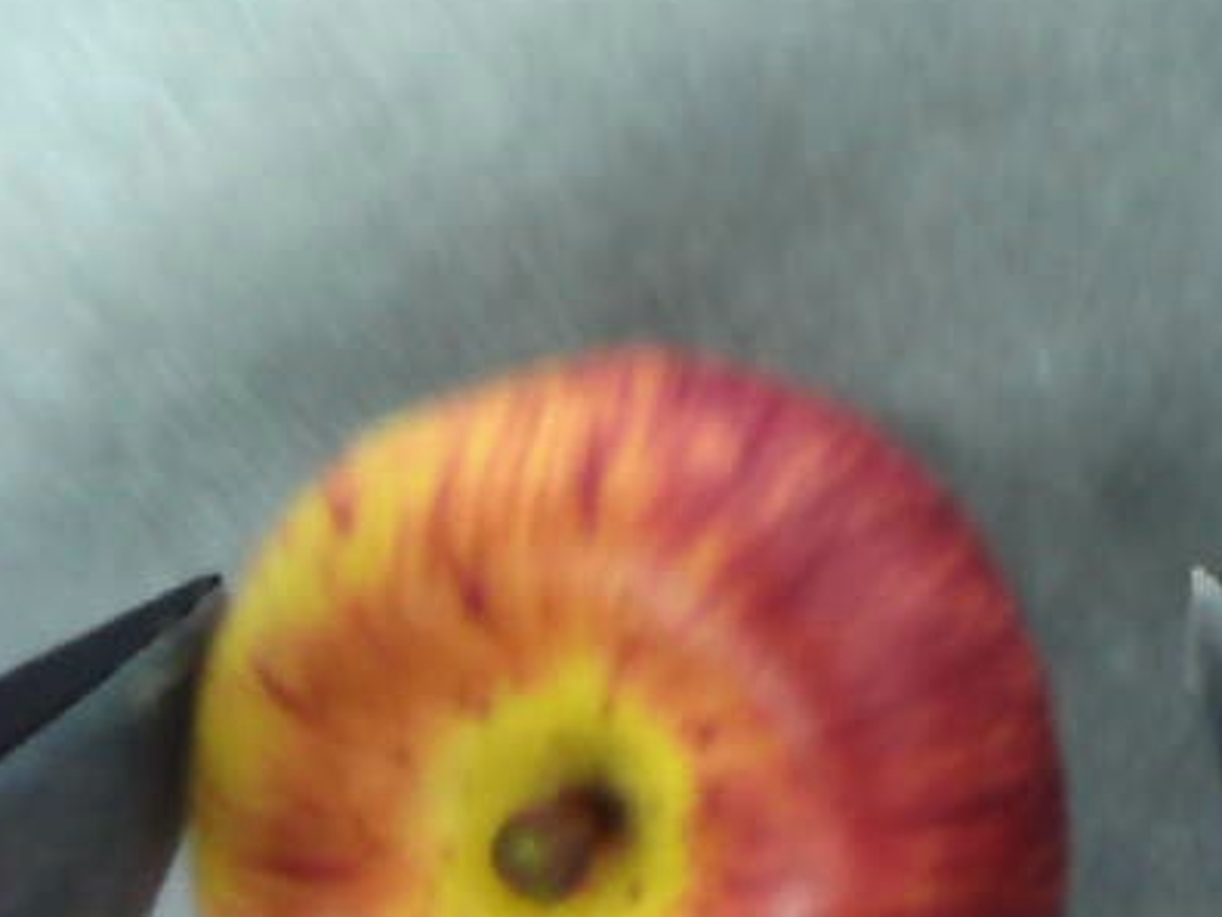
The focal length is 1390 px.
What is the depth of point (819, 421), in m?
0.111
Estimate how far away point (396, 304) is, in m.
0.176
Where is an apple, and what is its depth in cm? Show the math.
Position in the image: (646, 751)
Endpoints: (199, 717), (1050, 717)
Span in the image = 1050 − 199 = 851 px
Real span ≈ 6.6 cm
Depth = focal length × real span ÷ span in the image = 1390 × 6.6 ÷ 851 = 10.8 cm
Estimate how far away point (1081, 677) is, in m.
0.156
